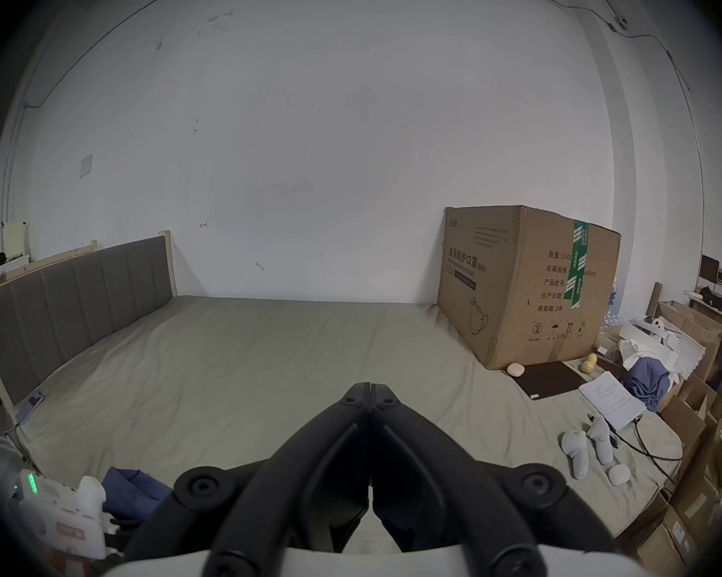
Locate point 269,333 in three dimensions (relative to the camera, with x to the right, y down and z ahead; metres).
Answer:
(-0.338, 0.168, 0.847)

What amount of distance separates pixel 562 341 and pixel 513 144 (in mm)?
1038

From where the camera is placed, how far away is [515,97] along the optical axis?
2.905ft

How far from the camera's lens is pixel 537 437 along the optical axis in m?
0.381

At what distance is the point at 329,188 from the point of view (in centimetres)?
108.0

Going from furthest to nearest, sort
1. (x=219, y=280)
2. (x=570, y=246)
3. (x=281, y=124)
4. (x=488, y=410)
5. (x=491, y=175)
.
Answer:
(x=219, y=280) → (x=491, y=175) → (x=281, y=124) → (x=570, y=246) → (x=488, y=410)

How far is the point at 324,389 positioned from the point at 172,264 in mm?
1246

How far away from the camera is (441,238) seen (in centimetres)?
115.6

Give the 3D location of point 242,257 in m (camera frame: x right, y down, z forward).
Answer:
(-0.623, -0.161, 1.168)

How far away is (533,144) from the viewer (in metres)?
0.969

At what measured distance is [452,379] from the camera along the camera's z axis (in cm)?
62.2

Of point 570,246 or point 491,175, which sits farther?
point 491,175

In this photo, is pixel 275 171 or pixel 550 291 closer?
pixel 550 291

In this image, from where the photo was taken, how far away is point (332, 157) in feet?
3.392

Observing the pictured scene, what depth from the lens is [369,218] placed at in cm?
112.5

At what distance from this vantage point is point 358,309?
112.4 cm

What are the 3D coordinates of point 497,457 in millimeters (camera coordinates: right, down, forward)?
(272, 342, 358)

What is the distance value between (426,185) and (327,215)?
0.499m

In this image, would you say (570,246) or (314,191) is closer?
(570,246)

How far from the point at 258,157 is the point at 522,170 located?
4.572ft

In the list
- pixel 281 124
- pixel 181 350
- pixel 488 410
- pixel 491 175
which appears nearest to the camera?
pixel 488 410

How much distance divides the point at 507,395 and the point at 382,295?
800 millimetres

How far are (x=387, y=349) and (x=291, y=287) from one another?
0.660m
